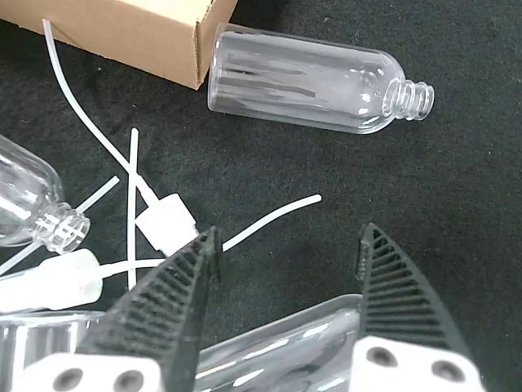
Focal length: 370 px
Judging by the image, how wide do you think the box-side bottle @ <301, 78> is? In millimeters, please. Looks like 41mm.
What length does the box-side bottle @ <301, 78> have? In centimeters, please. Estimated 11.2cm.
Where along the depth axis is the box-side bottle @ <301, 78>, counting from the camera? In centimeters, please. The depth is 17.3cm.
